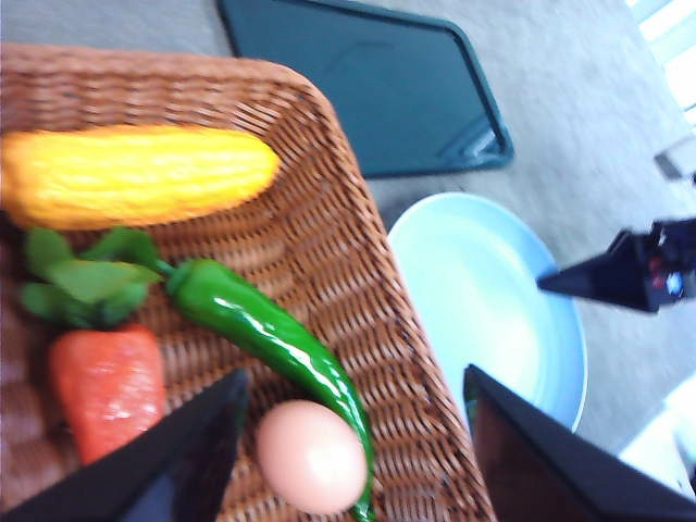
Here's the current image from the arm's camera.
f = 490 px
### How wide must the gripper open to fit around the egg? Roughly is fine.
About 6 cm

### The basket — depth? Roughly is fine.
About 28 cm

### Distance, the basket located at (359, 273) to the green pepper located at (273, 338)? Roughly is fine.
About 6 cm

